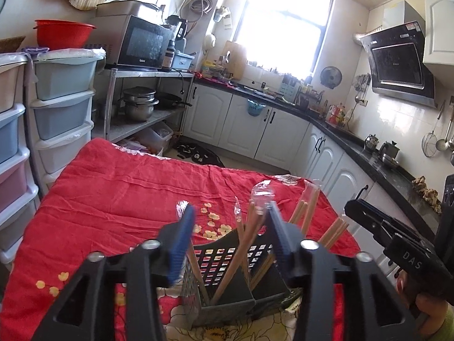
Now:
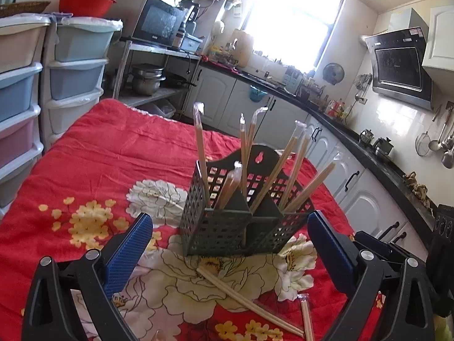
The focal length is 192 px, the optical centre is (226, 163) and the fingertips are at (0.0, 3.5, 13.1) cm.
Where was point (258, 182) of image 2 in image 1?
[262, 251]
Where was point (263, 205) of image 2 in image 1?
[268, 275]
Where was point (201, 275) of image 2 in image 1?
out of view
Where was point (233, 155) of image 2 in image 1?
[230, 235]
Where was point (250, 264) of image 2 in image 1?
[257, 328]
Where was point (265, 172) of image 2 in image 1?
[269, 242]
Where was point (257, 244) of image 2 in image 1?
[264, 309]
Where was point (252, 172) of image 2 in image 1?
[253, 243]
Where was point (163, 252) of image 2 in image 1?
[166, 329]
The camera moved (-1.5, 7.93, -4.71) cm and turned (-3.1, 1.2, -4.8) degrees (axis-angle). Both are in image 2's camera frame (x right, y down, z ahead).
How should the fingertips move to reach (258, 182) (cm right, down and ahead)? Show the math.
Same point in image 1: (262, 251)
Lens distortion: too large to triangulate
Estimated depth ≈ 29.3 cm
Right of the camera = (x − centre x) × depth ÷ focal length = (258 − 226) × 29.3 ÷ 192 = 4.9 cm
Down from the camera = (y − centre y) × depth ÷ focal length = (182 − 163) × 29.3 ÷ 192 = 2.9 cm
Offset = (right, down, depth) − fingertips = (4.9, 2.9, 29.3) − (0.0, 3.5, 13.1) = (4.9, -0.6, 16.2) cm
Between the fingers? no
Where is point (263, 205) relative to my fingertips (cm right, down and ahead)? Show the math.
Same point in image 1: (268, 275)
Lens distortion: too large to triangulate
Estimated depth ≈ 27.4 cm
Right of the camera = (x − centre x) × depth ÷ focal length = (263 − 226) × 27.4 ÷ 192 = 5.3 cm
Down from the camera = (y − centre y) × depth ÷ focal length = (205 − 163) × 27.4 ÷ 192 = 6.0 cm
Offset = (right, down, depth) − fingertips = (5.3, 6.0, 27.4) − (0.0, 3.5, 13.1) = (5.3, 2.5, 14.3) cm
Between the fingers? no
